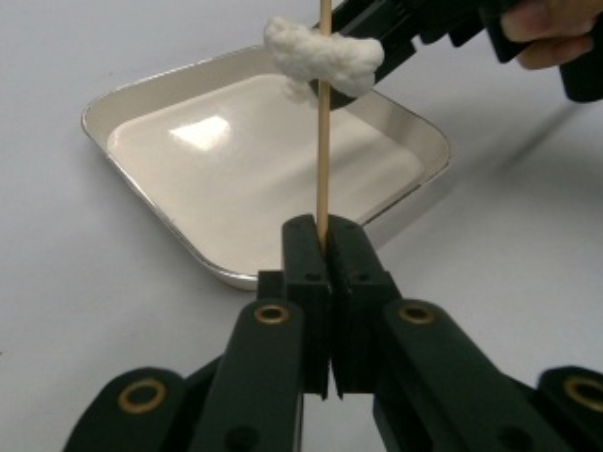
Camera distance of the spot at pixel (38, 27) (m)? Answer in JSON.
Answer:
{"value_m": 0.292}
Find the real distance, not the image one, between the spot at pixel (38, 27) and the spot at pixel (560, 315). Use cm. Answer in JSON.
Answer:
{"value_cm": 37.5}
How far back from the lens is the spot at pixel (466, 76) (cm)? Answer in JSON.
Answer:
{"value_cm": 31.3}
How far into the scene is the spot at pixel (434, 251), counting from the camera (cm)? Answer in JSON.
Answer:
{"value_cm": 19.0}
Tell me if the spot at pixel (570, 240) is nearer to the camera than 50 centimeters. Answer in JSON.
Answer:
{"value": true}
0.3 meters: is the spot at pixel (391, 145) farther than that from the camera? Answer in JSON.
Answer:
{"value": false}
